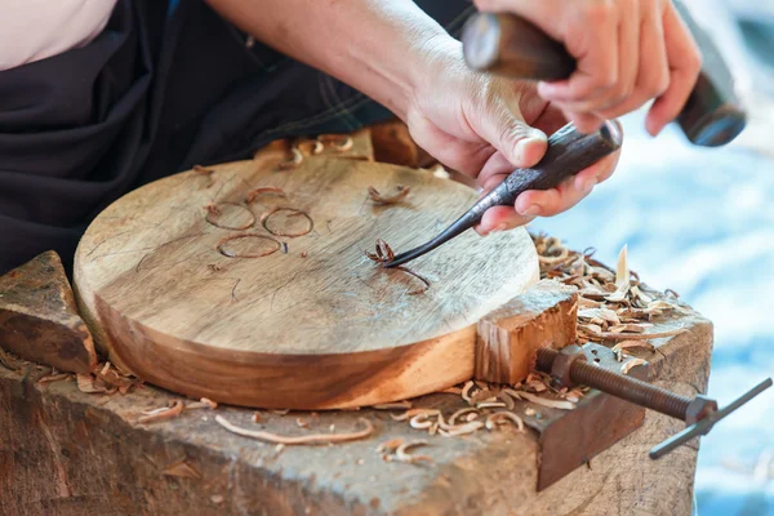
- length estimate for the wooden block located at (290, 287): 30.1 centimeters
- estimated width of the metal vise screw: 1.3 centimeters
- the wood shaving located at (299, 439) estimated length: 9.1 centimeters
